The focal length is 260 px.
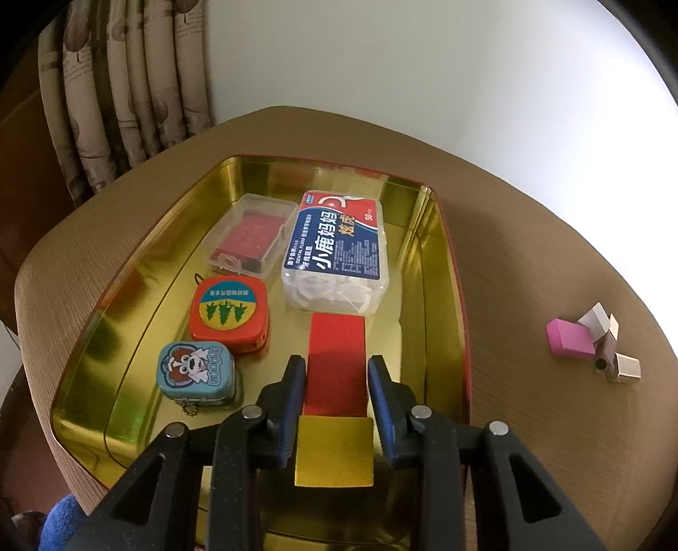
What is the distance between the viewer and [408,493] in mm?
104

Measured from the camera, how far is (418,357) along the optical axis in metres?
0.152

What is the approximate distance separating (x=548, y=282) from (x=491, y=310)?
107 mm

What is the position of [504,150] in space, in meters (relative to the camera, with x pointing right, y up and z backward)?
(0.278, 0.236, -0.314)

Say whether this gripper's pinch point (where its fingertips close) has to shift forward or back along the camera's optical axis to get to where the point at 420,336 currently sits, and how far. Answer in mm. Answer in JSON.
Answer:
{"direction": "forward", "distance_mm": 31}

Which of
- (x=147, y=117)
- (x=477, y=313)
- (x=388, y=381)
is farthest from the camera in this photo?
(x=147, y=117)

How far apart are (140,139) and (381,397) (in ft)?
2.778

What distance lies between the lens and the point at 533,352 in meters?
0.162

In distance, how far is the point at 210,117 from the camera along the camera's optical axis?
2.051ft

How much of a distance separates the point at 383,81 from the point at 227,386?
1.652 ft

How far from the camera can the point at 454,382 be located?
108 millimetres

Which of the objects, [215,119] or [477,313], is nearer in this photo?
[477,313]

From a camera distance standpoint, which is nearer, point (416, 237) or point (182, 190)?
point (416, 237)

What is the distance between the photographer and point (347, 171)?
0.194 metres

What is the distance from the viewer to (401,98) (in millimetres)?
356

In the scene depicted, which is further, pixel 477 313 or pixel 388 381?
pixel 477 313

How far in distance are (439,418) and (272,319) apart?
117mm

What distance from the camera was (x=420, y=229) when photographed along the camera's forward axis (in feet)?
0.681

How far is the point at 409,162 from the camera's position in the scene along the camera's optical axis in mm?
318

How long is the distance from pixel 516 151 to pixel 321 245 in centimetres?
39.5

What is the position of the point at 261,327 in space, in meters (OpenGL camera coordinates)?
(-0.039, -0.018, -0.133)

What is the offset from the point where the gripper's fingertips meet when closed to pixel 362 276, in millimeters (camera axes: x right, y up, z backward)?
(13, 46, -11)

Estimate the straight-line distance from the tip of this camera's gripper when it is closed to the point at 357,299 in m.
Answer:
0.039

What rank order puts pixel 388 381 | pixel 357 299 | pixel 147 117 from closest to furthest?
pixel 388 381 → pixel 357 299 → pixel 147 117

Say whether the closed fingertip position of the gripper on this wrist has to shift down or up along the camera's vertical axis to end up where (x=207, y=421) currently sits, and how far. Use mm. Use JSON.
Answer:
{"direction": "down", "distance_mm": 34}

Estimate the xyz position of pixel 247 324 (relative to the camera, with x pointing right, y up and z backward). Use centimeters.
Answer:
(-4.6, -1.6, -13.1)

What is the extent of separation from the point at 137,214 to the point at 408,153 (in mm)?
372
